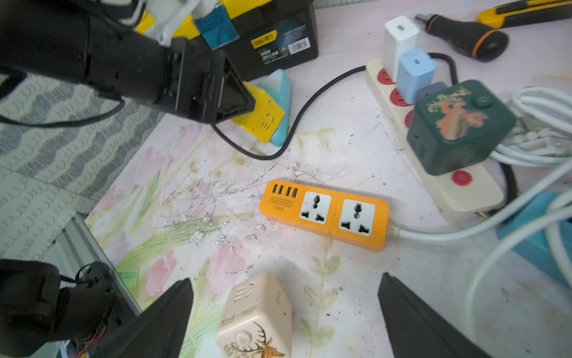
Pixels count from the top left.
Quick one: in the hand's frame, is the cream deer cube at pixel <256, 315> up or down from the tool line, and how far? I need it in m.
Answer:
The up/down offset of the cream deer cube at pixel <256, 315> from the tool axis, in the end effector's frame, is 0.092 m down.
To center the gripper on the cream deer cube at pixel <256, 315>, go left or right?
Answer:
From the hand's current position, the cream deer cube at pixel <256, 315> is to the left.
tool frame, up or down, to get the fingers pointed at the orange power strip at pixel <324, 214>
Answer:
To aim directly at the orange power strip at pixel <324, 214>, the end effector must shift, in its own frame, down.
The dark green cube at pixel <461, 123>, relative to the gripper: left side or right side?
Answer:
Compared with the jaws, the dark green cube at pixel <461, 123> is off to the right.
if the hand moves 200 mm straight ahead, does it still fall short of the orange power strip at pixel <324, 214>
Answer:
No.
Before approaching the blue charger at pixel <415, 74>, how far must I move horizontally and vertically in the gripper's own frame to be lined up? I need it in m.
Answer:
The alignment correction needed for the blue charger at pixel <415, 74> in gripper coordinates is 0.150 m to the right and 0.082 m up.
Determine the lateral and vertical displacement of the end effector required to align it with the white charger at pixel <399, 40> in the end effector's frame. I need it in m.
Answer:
To line the gripper up with the white charger at pixel <399, 40> in its own frame, it should move 0.137 m to the right and 0.115 m up.
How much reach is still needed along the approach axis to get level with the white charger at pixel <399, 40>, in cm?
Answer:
For the fingertips to be even with the white charger at pixel <399, 40>, the arm must advance 22.1 cm.
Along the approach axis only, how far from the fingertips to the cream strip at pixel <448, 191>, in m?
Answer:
The forward offset of the cream strip at pixel <448, 191> from the gripper's fingertips along the tool axis is 0.115 m.
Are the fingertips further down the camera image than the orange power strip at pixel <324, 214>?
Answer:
Yes.
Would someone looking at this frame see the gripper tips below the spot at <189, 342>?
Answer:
No.
